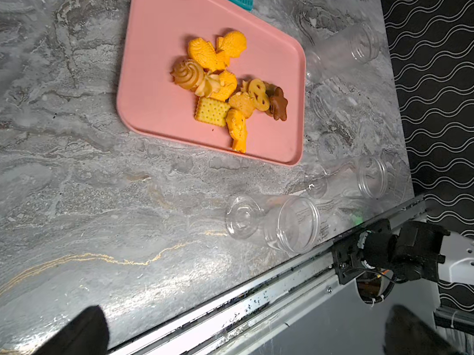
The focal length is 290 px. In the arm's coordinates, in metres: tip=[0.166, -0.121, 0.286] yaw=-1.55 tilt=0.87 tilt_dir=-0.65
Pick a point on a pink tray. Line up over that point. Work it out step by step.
Pink tray: pixel (154, 29)
Where the gripper would land: (95, 248)
Error right in the image: about 0.046 m
Error up in the image: about 0.255 m
Image right, in the arm's axes = (cos(yaw), sin(yaw)) = (cos(-1.55), sin(-1.55)) = (0.021, -1.000)
Image up, in the arm's axes = (-sin(yaw), cos(yaw)) = (1.000, 0.021)
Move = error right * image right + error up * image up = 0.046 * (0.021, -1.000) + 0.255 * (1.000, 0.021) = (0.256, -0.041) m
Goal = tip + move = (0.166, -0.121) + (0.256, -0.041) = (0.422, -0.162) m
Distance to move = sqrt(0.256^2 + (-0.041)^2) = 0.259 m
Lined up already (within 0.02 m)? 0.259 >= 0.02, so no
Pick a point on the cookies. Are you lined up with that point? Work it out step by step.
Cookies: pixel (225, 87)
Where the gripper would land: (95, 248)
Error right in the image: about 0.145 m
Error up in the image: about 0.200 m
Image right, in the arm's axes = (cos(yaw), sin(yaw)) = (cos(-1.55), sin(-1.55)) = (0.021, -1.000)
Image up, in the arm's axes = (-sin(yaw), cos(yaw)) = (1.000, 0.021)
Move = error right * image right + error up * image up = 0.145 * (0.021, -1.000) + 0.200 * (1.000, 0.021) = (0.203, -0.141) m
Goal = tip + move = (0.166, -0.121) + (0.203, -0.141) = (0.369, -0.262) m
Distance to move = sqrt(0.203^2 + (-0.141)^2) = 0.247 m
Lined up (within 0.02 m)? 0.247 >= 0.02, so no
